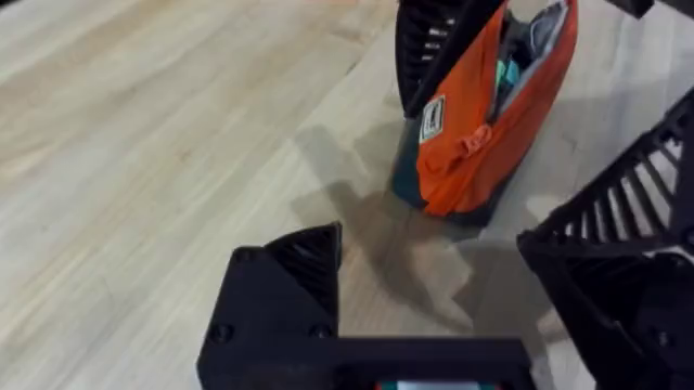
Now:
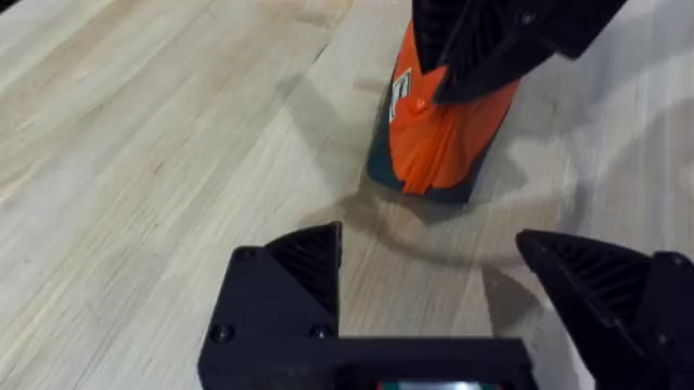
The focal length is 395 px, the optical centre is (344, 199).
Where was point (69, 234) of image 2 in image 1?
[91, 207]
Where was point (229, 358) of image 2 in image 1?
on the gripper
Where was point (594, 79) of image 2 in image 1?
[611, 125]
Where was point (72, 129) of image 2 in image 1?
[103, 106]
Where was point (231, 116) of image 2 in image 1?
[262, 114]
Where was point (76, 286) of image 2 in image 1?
[92, 259]
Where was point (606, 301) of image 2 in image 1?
on the gripper
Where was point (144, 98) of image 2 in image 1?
[178, 86]
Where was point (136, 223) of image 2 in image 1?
[158, 205]
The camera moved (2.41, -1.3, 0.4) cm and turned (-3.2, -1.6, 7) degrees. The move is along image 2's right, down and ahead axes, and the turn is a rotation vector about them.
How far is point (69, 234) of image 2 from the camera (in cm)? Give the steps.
Same point in image 1: (91, 207)
Lens distortion: small
With the camera's turn undone = (91, 207) rotated by (3.2, 1.6, -7) degrees = (108, 215)
Disparity in x = 108 - 69 = 39 px
Pixels from centre = 108 - 344 = -236 px
Depth = (focal length * move right - pixels from centre * move ahead) / disparity = (395 * 2.41 - (-236) * 0.4) / 39 = (951.95 - (-94.4)) / 39 = 1046.35 / 39 = 26.8 cm
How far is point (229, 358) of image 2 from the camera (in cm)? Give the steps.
Same point in image 1: it moves with the camera, so can't triangulate
Depth ~ 11.2 cm
